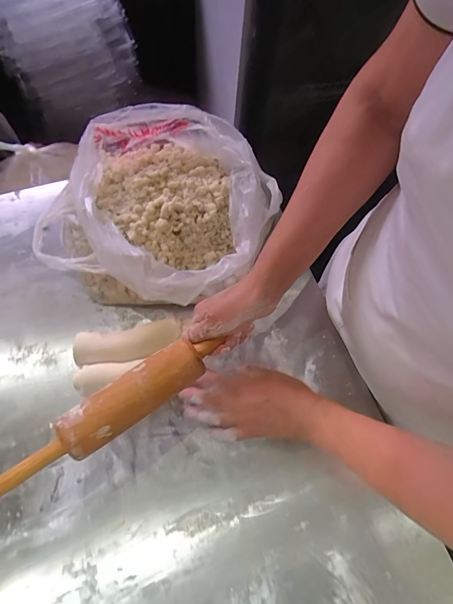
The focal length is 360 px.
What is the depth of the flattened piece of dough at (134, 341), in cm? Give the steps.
Opposite edges: (72, 352), (181, 334)
Physical span ≈ 16.3 cm
Span in pixels = sqrt((181 - 72)^2 + (352 - 334)^2) = 110 px
Depth = focal length * physical span / span in pixels = 360 * 16.3 / 110 = 53.3 cm
